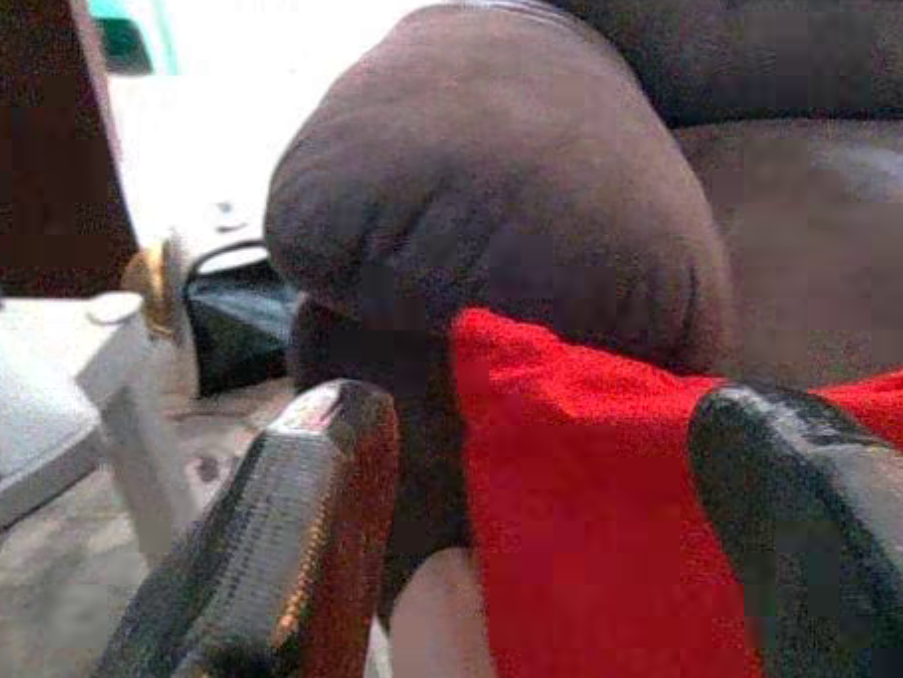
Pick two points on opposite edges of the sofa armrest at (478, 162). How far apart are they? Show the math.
Actual size ≈ 24.1 cm
Endpoints: (297, 138), (703, 193)
Size in the image = √((703 − 297)² + (193 − 138)²) = 410 px
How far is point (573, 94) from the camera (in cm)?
48.3
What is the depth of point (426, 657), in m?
0.504
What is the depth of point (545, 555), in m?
0.362
